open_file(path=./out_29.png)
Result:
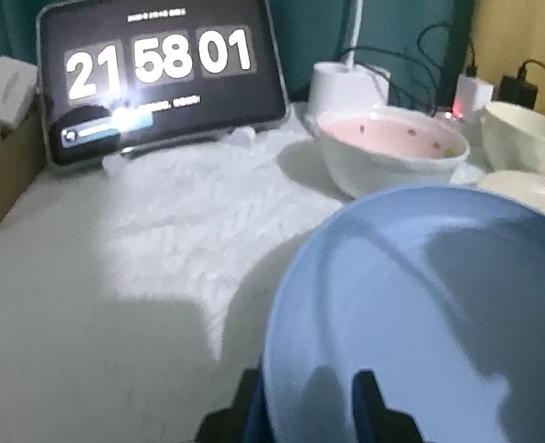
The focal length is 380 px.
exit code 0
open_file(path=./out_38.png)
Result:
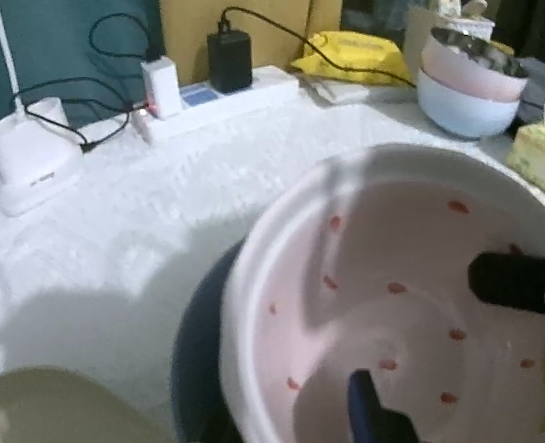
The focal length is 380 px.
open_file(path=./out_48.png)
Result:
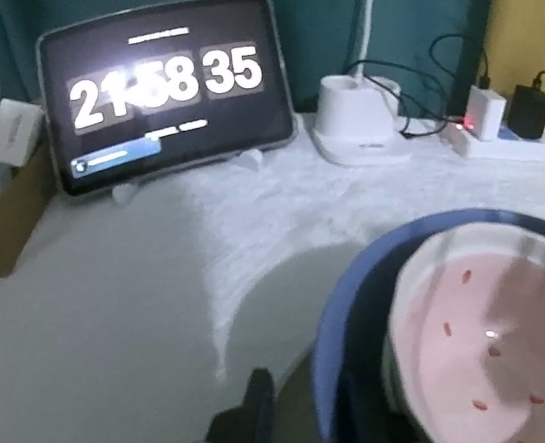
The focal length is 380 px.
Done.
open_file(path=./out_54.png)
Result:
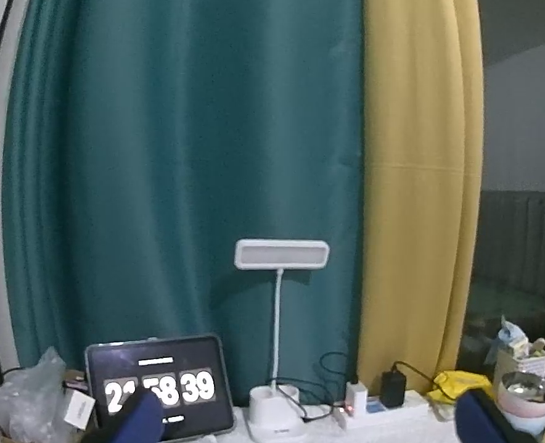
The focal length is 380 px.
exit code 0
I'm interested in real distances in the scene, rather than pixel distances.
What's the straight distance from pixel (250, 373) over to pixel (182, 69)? about 568 mm
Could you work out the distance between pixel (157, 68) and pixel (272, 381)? about 591 mm
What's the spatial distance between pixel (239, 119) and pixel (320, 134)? about 145 mm
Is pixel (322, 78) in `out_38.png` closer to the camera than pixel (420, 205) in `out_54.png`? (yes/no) yes
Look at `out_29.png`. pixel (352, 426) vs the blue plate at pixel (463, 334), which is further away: the blue plate at pixel (463, 334)
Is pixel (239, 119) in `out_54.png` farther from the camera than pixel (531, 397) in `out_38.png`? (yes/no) yes
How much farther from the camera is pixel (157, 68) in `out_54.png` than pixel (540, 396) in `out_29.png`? 470 mm
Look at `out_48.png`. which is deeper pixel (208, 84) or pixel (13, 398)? pixel (208, 84)
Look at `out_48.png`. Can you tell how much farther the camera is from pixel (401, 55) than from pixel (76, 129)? about 94 mm
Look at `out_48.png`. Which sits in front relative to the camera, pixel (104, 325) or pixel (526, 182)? pixel (104, 325)
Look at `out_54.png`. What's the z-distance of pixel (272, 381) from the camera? about 641 mm
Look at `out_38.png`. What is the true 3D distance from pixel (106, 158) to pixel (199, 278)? about 204 mm
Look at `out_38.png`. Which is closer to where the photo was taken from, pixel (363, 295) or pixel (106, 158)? pixel (363, 295)
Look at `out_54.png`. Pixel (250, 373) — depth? about 676 mm
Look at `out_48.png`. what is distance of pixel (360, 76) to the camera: about 398 mm
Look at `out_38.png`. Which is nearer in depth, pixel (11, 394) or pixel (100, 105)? pixel (11, 394)
